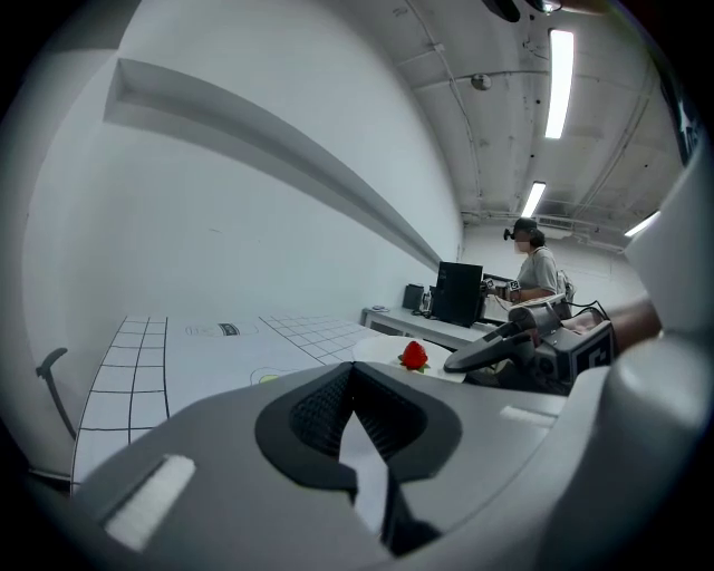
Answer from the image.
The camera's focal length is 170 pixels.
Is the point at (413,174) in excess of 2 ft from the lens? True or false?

true

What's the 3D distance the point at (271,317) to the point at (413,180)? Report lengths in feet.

approx. 4.6 ft

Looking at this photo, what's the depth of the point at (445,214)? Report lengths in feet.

approx. 7.2 ft

